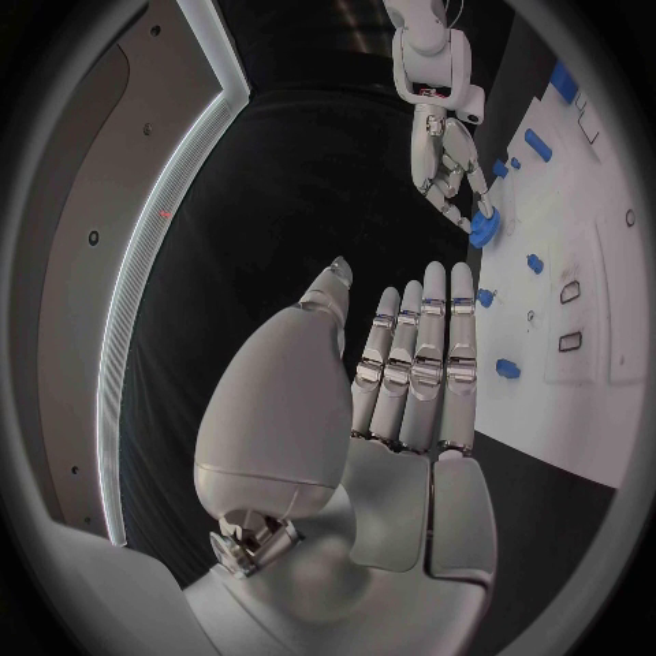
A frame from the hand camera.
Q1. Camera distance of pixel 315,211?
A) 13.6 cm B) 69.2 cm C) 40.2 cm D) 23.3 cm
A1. B

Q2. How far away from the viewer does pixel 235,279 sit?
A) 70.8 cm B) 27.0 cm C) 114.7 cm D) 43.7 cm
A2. A

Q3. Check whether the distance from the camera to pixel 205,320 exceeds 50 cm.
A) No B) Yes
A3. B

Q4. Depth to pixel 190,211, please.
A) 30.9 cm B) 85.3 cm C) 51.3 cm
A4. B

